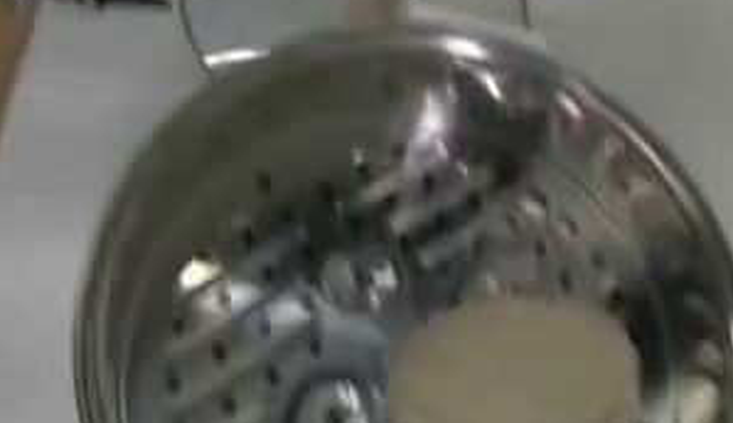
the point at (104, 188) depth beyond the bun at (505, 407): 0.380 meters
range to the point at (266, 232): 0.393 meters
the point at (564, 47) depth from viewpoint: 0.694 meters
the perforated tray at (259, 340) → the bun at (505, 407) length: 0.178 meters
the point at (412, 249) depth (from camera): 0.399 meters
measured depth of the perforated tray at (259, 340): 0.378 meters
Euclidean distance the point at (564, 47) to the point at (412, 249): 0.368 meters
